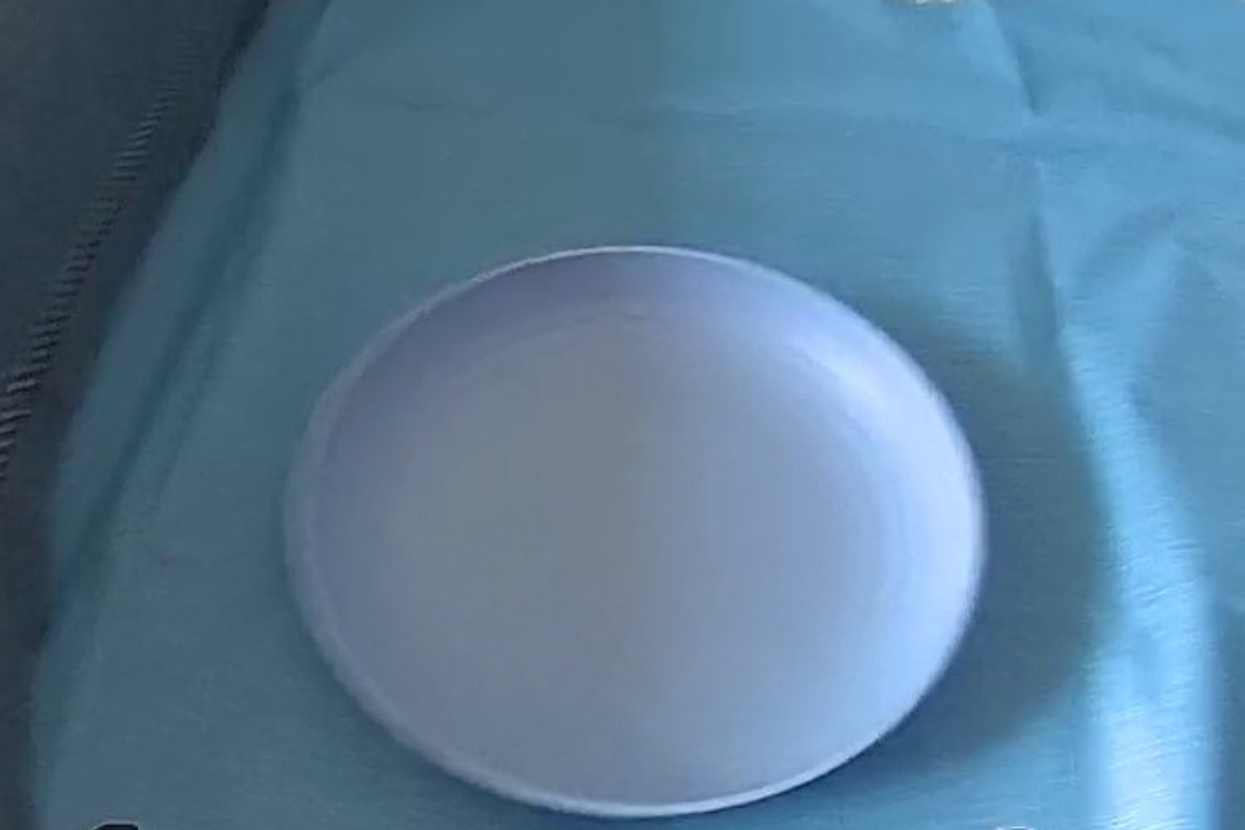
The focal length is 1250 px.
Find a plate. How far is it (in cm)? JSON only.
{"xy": [634, 529], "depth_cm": 37.5}
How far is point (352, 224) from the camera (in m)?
0.445
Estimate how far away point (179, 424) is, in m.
0.393
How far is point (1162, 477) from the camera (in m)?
0.383
